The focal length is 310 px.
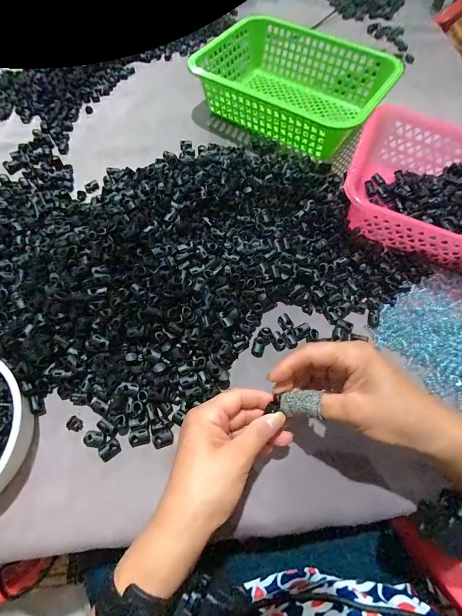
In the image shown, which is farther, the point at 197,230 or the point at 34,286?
the point at 197,230

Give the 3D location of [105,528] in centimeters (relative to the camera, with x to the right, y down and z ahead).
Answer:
(-11.8, 20.8, 29.4)

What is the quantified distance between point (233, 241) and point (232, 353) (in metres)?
0.16

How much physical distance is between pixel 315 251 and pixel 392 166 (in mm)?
246

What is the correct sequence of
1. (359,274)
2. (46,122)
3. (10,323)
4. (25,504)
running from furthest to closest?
(46,122) > (359,274) > (10,323) > (25,504)

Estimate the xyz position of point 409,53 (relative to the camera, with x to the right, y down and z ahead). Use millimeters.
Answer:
(394, -561, 687)

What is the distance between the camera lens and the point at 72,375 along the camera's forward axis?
1.077ft

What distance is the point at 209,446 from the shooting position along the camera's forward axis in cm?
24.2

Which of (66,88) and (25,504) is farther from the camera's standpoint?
(66,88)

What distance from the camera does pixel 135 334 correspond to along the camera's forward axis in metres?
0.34

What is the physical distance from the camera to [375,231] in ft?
1.37

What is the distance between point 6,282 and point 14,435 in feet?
0.57

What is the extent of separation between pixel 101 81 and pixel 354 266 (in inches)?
22.58

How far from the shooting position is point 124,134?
1.734 ft

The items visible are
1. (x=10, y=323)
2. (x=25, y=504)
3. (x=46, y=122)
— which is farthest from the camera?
(x=46, y=122)

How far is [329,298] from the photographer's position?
394mm

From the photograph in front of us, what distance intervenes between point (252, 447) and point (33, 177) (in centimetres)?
49.4

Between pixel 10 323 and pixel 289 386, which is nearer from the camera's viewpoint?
pixel 289 386

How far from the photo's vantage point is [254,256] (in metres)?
0.41

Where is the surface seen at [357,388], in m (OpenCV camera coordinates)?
(0.102, 0.064, 0.249)

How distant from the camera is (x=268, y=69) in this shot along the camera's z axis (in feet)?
2.04

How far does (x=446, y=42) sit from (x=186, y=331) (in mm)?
892

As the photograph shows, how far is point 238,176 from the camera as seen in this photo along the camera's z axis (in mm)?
436
